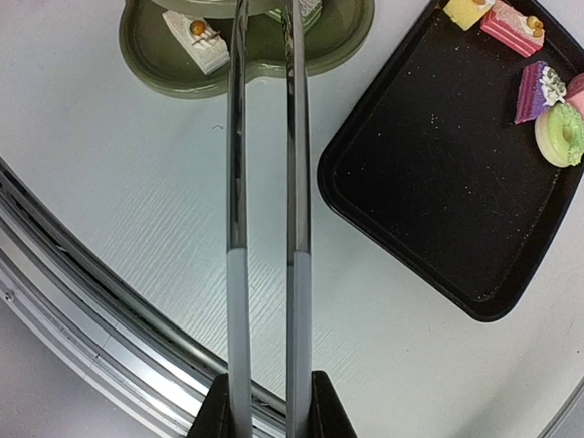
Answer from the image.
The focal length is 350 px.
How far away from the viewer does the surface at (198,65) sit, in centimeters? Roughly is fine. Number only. 27
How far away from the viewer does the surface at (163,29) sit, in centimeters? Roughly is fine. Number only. 29
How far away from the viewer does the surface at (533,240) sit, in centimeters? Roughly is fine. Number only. 30
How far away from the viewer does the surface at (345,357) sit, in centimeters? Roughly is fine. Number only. 31
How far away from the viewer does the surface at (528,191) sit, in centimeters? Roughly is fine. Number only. 31
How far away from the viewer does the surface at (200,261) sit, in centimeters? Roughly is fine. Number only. 30
